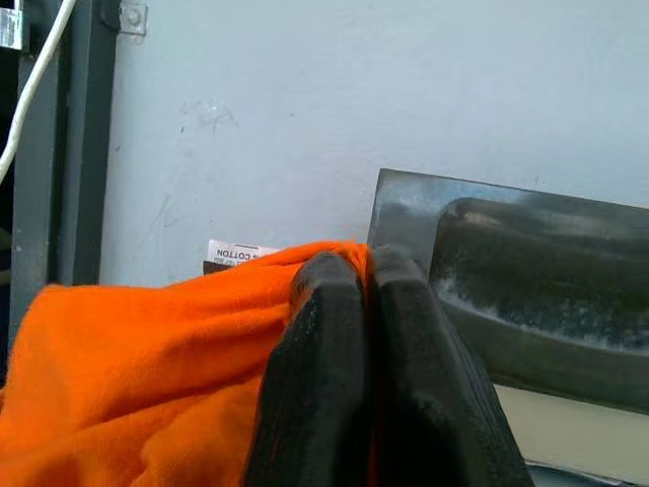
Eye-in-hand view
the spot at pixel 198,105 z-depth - 593 mm.
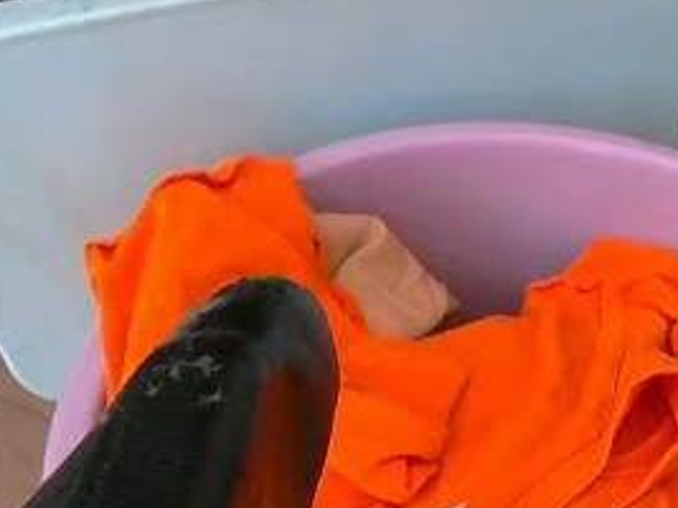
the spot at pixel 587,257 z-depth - 462 mm.
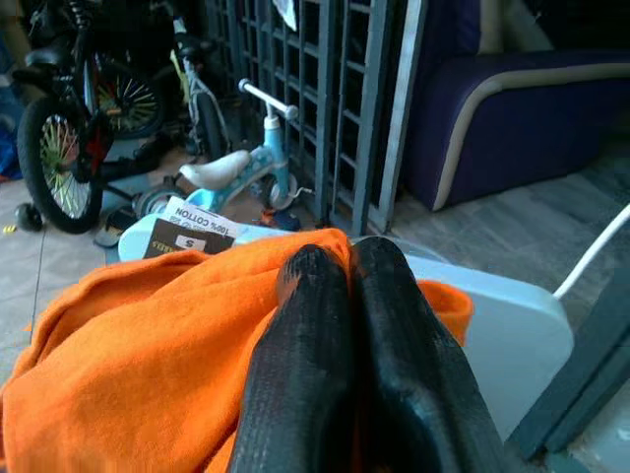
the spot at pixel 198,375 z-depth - 96 mm.
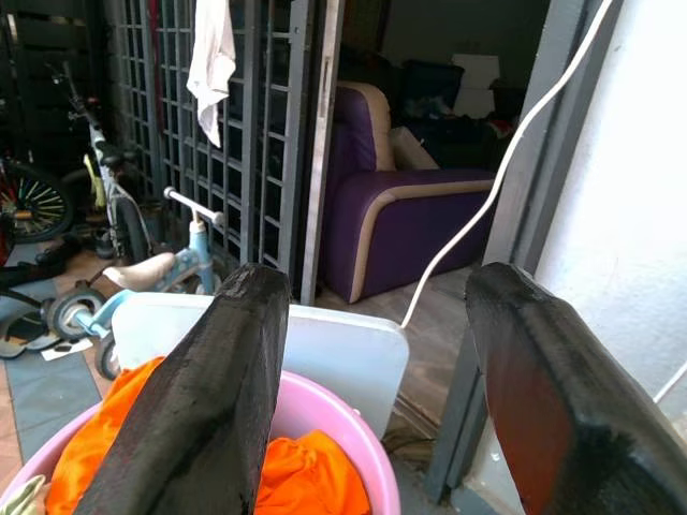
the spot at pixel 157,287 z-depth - 1396 mm.
